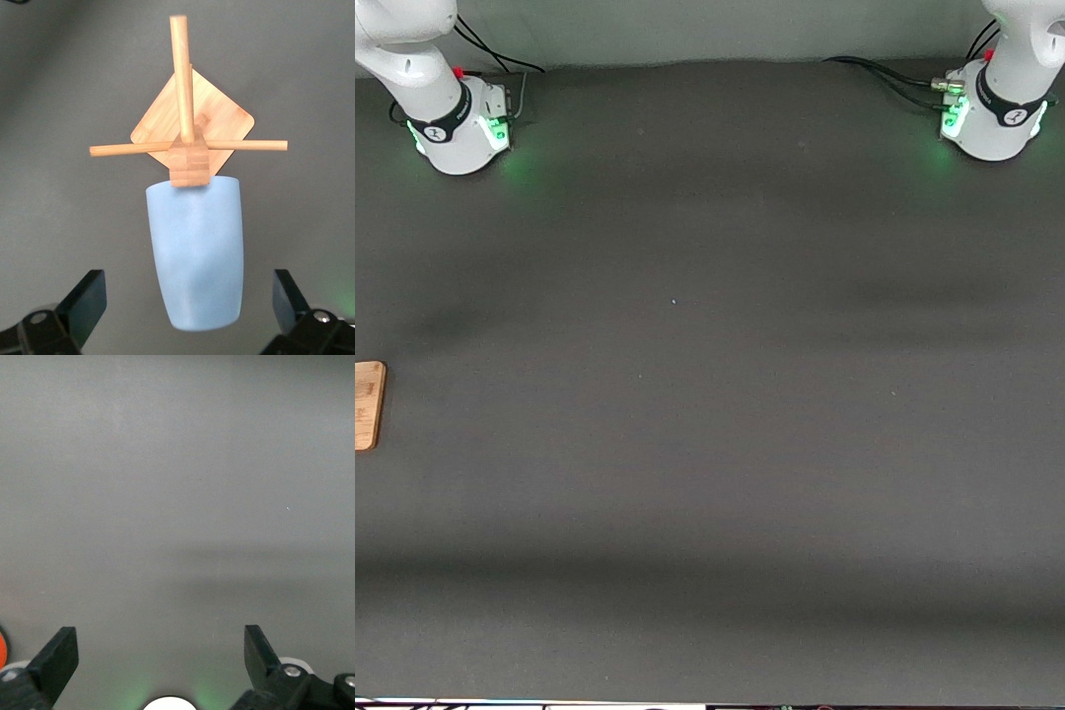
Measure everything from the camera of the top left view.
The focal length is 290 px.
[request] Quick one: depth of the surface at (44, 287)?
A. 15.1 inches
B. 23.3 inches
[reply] B. 23.3 inches
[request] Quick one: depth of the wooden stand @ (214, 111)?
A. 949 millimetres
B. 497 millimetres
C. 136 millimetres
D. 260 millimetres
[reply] B. 497 millimetres
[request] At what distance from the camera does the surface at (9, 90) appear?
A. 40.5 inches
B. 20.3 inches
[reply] B. 20.3 inches
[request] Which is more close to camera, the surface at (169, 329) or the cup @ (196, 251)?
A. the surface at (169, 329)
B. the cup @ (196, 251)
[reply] B. the cup @ (196, 251)
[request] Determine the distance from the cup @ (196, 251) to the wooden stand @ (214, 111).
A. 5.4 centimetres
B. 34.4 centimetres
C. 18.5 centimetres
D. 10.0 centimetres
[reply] B. 34.4 centimetres
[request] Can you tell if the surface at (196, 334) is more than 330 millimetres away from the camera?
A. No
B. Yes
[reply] B. Yes
